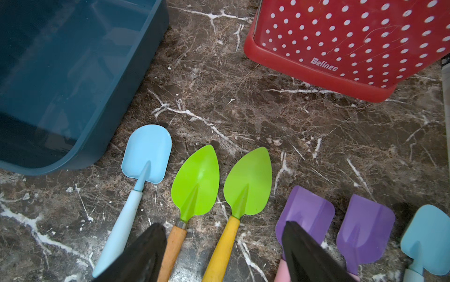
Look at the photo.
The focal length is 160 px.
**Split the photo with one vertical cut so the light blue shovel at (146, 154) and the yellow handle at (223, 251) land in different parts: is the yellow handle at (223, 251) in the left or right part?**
right

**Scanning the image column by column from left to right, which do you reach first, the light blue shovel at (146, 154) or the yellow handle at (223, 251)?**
the light blue shovel

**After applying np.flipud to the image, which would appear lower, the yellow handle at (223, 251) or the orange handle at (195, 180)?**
the orange handle

